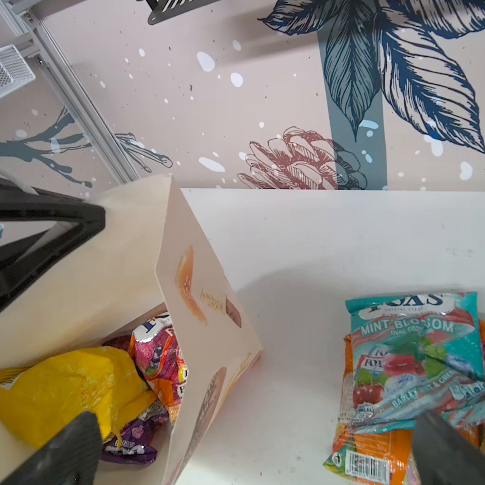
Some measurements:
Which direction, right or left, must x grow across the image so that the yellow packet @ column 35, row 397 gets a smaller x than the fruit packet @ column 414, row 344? right
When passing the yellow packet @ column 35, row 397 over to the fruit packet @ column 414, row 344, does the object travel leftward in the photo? no
